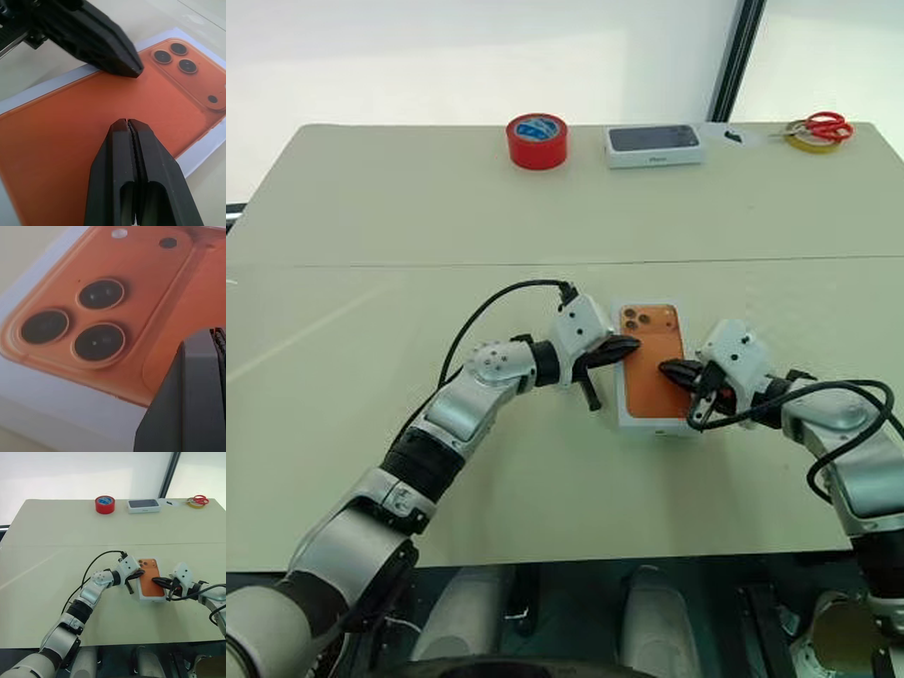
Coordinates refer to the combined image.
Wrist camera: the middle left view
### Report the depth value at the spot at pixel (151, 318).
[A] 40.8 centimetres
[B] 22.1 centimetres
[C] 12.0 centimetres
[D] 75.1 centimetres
C

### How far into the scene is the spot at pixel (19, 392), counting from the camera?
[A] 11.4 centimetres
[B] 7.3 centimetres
A

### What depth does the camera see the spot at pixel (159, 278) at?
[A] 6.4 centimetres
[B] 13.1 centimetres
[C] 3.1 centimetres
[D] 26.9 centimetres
B

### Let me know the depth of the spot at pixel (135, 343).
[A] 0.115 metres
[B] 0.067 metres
A

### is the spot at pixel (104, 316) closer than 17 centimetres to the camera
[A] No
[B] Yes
B

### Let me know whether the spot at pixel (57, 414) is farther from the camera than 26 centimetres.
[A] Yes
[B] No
B

